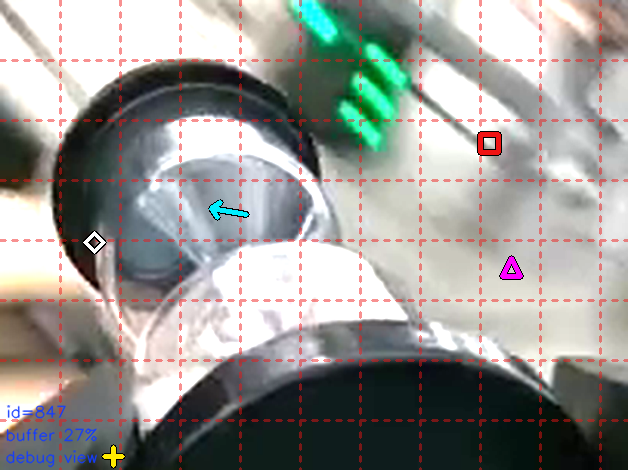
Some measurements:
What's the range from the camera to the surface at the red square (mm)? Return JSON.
{"value_mm": 3786}
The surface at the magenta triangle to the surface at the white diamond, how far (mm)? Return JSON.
{"value_mm": 3374}
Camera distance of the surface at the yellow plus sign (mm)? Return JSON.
{"value_mm": 89}
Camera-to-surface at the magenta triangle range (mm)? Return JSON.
{"value_mm": 3463}
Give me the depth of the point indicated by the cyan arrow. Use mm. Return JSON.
{"value_mm": 145}
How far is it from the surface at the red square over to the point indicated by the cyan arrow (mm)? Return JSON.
{"value_mm": 3715}
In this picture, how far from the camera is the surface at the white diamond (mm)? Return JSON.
{"value_mm": 165}
